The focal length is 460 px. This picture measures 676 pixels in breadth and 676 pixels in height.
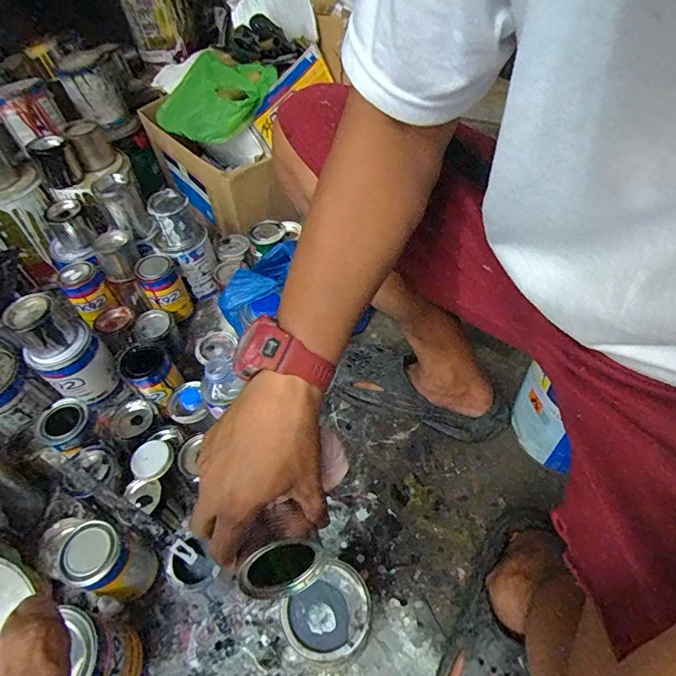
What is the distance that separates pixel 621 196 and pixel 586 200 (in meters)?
0.019

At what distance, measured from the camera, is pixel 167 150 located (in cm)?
101.4

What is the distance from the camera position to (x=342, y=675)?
21.48 inches

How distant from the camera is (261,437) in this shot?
1.085ft

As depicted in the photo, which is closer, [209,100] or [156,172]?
[209,100]

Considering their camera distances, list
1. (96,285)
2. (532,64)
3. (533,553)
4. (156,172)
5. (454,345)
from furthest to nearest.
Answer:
(156,172) > (96,285) > (454,345) > (533,553) > (532,64)

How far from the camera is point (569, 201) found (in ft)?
0.873

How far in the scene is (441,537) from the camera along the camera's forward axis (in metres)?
0.640

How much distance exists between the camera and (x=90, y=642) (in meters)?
0.475

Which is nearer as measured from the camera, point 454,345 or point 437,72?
point 437,72

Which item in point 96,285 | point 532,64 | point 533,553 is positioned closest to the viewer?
point 532,64

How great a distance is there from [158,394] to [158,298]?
0.685 ft

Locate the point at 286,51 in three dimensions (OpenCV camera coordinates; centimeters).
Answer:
(-10.3, -58.1, 92.1)

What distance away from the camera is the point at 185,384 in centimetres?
73.6

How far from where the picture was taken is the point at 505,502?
0.660 metres

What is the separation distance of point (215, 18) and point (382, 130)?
1.293 meters

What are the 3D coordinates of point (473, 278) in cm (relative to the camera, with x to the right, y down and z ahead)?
(13.8, -6.0, 46.2)

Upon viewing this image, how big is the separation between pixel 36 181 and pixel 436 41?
90.9cm

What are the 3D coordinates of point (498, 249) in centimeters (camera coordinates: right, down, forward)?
(13.1, -7.2, 37.2)

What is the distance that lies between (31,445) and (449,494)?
25.11 inches

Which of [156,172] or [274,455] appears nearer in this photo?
[274,455]

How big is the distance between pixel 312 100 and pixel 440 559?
1.945 feet

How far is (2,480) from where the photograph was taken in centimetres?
62.6
